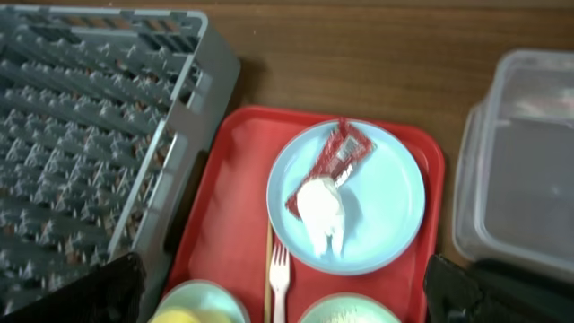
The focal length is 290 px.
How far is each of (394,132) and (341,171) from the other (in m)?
0.084

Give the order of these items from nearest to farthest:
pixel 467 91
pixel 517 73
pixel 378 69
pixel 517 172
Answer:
pixel 517 73
pixel 517 172
pixel 467 91
pixel 378 69

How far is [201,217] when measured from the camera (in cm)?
40.2

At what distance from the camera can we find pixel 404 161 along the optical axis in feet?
1.132

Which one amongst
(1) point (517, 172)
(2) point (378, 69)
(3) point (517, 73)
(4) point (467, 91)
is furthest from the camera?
(2) point (378, 69)

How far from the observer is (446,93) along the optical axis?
37.8 centimetres

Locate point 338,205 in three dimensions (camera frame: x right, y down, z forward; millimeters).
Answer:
(64, 53, 341)

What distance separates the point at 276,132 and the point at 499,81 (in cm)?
26.0

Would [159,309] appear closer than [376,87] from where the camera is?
Yes

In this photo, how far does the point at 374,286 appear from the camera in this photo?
12.84 inches

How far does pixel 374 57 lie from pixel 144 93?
0.362 metres

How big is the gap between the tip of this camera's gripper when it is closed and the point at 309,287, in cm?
27.5

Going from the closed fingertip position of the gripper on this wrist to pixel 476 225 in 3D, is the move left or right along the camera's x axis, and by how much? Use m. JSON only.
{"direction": "right", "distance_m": 0.156}

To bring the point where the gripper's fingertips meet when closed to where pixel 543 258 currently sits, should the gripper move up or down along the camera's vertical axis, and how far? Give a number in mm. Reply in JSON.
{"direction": "down", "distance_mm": 38}

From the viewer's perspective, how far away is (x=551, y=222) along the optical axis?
0.303 m

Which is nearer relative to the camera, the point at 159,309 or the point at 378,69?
the point at 159,309

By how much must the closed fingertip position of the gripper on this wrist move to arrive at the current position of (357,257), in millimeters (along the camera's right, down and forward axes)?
(84, 76, 239)

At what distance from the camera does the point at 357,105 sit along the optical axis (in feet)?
1.324

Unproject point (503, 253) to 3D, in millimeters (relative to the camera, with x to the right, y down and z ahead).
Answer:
(172, 73, 226)

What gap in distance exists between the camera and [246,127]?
432 mm

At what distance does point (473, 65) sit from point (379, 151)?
6.90 inches

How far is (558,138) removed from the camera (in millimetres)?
326

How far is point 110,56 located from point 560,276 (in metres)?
0.672

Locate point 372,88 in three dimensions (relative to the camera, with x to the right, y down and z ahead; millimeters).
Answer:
(124, -101, 406)

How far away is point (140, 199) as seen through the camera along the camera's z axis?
1.113ft

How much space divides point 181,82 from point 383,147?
26.3 cm
